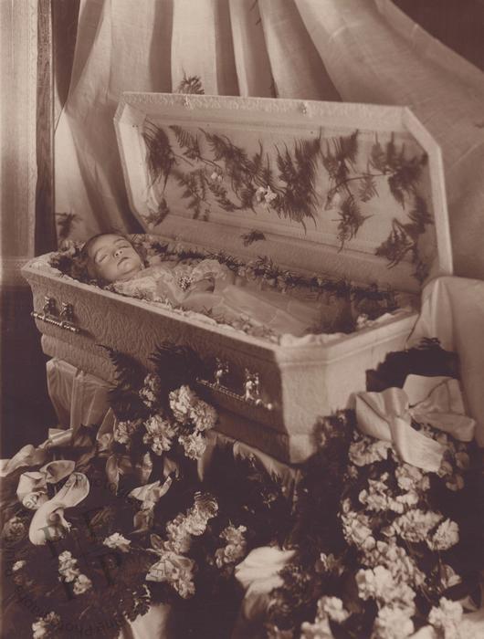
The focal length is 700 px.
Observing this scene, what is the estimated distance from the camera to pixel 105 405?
2.52 meters

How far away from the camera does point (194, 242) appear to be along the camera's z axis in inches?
110

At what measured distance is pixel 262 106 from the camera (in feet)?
7.02

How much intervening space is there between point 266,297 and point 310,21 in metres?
0.89

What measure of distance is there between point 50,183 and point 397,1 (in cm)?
177

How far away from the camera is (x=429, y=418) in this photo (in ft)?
5.84

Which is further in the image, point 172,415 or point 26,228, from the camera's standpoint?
point 26,228

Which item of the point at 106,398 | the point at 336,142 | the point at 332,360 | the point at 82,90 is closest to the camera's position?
the point at 332,360

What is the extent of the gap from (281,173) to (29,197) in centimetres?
143

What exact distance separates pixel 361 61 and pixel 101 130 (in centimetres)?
139

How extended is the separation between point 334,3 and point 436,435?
1.33 meters

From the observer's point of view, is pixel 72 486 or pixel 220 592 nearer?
pixel 220 592

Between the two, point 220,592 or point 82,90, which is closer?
point 220,592

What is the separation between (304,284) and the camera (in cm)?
238

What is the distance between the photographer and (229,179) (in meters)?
2.60

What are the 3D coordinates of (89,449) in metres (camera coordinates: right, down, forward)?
(-0.52, 0.44, 2.35)

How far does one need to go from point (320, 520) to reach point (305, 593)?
7.0 inches

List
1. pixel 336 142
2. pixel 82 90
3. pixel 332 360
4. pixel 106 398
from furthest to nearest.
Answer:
pixel 82 90 > pixel 106 398 > pixel 336 142 > pixel 332 360

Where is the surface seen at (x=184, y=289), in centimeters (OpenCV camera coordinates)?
(-20, -11, 250)

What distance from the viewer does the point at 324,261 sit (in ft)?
7.77

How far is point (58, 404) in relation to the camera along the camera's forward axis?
9.21 feet

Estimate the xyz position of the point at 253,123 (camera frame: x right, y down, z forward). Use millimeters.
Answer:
(37, -643, 2285)

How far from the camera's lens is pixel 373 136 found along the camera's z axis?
6.45 ft
